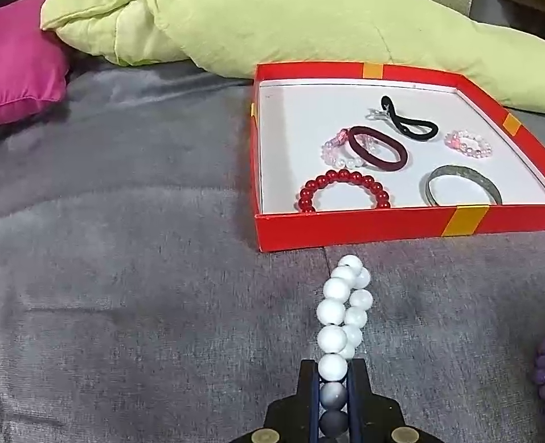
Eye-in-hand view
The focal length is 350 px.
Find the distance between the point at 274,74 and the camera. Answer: 15.4 in.
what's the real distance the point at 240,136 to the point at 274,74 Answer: 4.8 in.
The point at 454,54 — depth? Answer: 14.6 in.
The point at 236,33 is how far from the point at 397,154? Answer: 9.4 in.
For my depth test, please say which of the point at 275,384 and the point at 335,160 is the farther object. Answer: The point at 335,160.
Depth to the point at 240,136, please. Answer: 12.6 in.
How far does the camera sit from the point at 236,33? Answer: 14.4 in.
